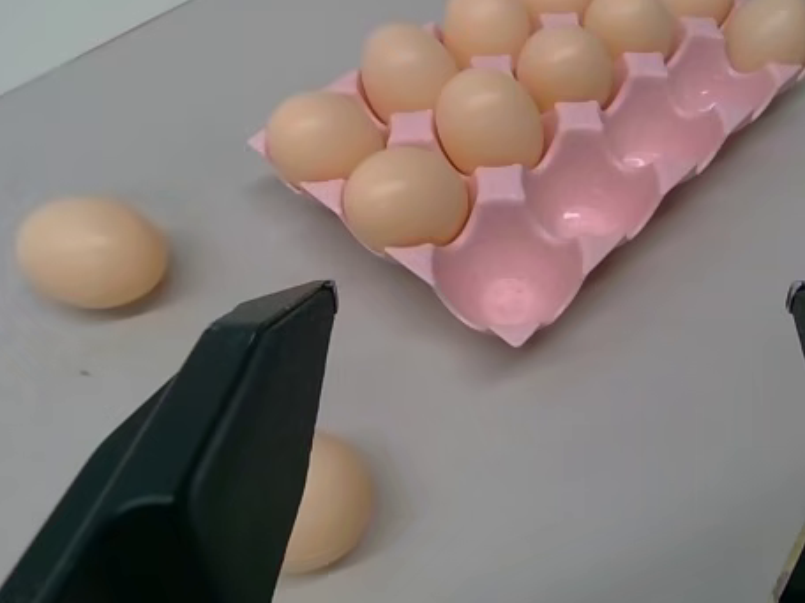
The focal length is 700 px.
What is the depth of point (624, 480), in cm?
20.6
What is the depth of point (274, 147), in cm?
24.5
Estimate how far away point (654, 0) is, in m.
0.294
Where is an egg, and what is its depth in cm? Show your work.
Pixel: (331, 503)
Endpoints: (320, 570), (350, 445)
Apparent span = √((350 − 320)² + (570 − 445)²) = 129 px
Physical span ≈ 3.3 cm
Distance = focal length × physical span ÷ apparent span = 700 × 3.3 ÷ 129 = 17.9 cm
